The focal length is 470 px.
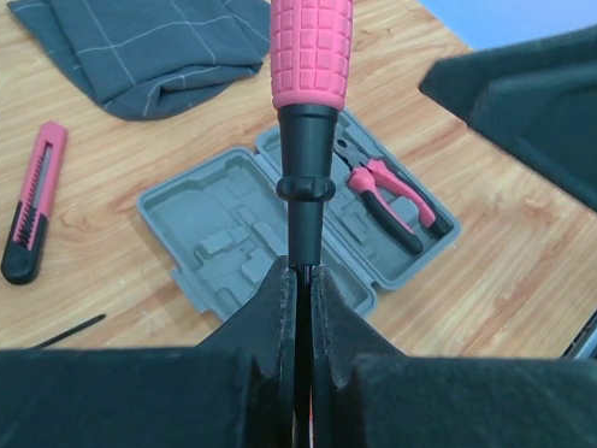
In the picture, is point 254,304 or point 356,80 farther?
point 356,80

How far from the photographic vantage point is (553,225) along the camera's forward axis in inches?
21.21

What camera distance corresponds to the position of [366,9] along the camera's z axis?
0.665m

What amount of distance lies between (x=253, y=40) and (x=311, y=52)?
47.0 cm

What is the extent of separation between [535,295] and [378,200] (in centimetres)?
19.3

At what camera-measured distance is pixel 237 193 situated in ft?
1.480

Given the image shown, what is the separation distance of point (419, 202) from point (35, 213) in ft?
1.145

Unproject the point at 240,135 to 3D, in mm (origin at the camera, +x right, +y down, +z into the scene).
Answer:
(-61, -93, 493)

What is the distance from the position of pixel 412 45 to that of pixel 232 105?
0.962 ft

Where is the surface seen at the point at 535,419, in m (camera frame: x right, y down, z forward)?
(0.016, 0.013, 0.031)

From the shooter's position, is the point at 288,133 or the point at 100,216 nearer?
the point at 288,133

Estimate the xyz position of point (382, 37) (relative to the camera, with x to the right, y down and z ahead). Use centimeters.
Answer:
(11.5, -25.6, 63.9)

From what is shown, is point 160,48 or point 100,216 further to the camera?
point 160,48

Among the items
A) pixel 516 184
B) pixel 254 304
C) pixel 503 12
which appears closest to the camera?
pixel 254 304

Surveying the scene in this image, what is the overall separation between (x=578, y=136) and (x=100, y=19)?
20.85 inches

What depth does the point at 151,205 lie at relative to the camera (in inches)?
16.35

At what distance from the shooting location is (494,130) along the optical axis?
4.27 inches

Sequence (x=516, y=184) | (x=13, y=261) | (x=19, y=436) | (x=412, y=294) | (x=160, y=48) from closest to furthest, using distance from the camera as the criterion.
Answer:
1. (x=19, y=436)
2. (x=13, y=261)
3. (x=412, y=294)
4. (x=160, y=48)
5. (x=516, y=184)

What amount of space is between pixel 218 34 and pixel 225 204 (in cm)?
20.8

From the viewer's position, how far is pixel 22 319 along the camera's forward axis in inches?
13.99

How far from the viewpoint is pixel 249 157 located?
0.455 metres

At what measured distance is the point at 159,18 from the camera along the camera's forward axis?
1.680 ft

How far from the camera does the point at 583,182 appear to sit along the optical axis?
0.365 feet
